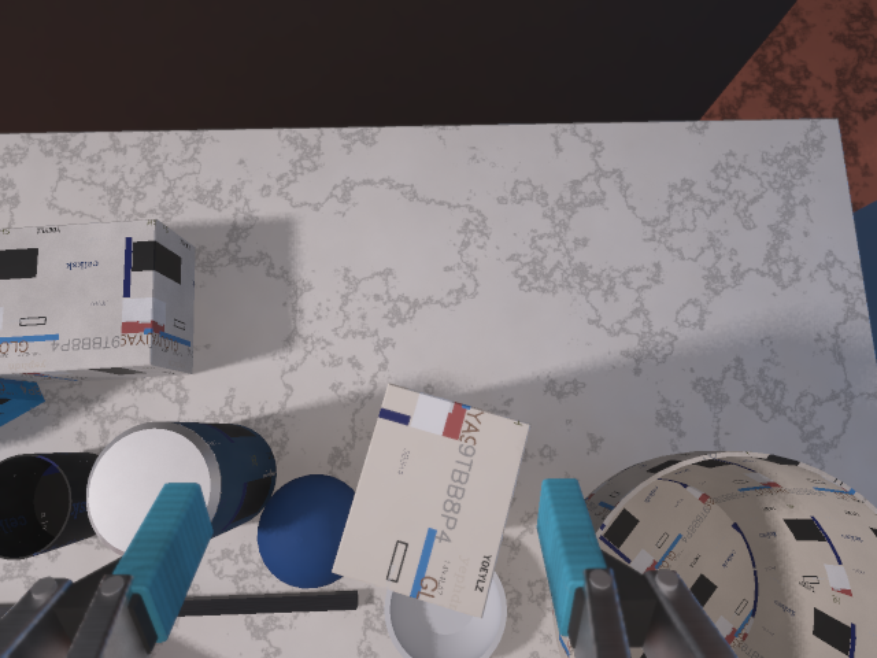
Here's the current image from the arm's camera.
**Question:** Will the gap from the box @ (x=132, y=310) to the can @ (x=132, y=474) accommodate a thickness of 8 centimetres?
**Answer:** No

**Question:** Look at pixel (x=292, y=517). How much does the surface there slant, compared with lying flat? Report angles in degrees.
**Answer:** 23

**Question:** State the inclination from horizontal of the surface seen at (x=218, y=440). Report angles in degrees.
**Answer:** 90

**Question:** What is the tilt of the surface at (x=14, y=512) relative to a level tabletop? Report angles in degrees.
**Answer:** 89

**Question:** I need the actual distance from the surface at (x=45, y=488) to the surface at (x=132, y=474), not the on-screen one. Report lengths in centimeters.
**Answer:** 16

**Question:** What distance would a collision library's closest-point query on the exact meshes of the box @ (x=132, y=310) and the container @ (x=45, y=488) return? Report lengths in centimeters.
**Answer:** 5

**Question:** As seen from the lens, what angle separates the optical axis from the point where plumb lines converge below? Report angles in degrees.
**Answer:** 11

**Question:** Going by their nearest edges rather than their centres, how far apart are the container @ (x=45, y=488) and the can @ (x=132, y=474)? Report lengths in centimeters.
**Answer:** 4

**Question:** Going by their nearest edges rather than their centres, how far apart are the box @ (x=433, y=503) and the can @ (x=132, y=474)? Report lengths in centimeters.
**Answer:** 8

